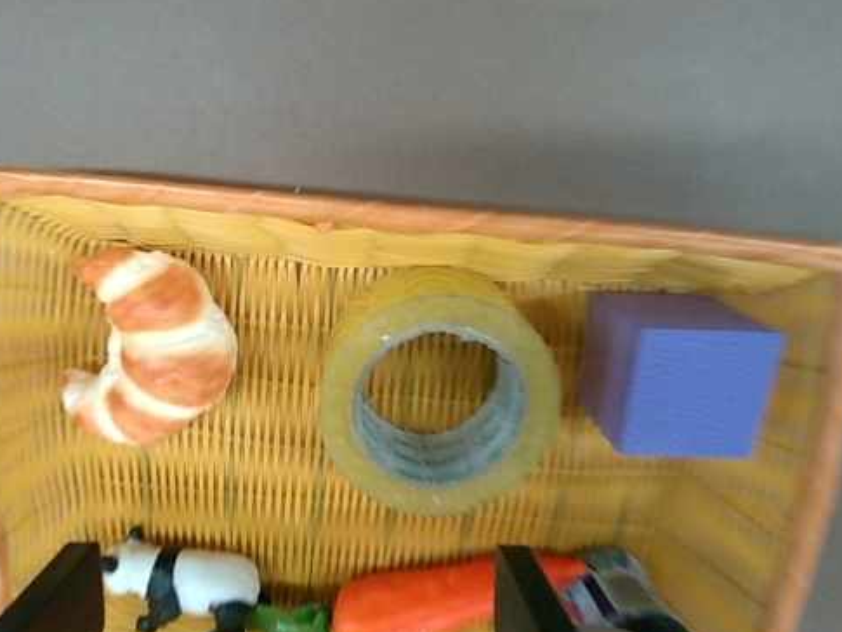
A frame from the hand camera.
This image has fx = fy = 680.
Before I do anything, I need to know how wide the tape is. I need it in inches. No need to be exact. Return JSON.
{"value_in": 4}

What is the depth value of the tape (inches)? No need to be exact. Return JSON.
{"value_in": 13}

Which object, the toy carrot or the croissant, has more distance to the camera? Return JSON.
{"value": "toy carrot"}

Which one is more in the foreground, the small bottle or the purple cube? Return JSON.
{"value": "purple cube"}

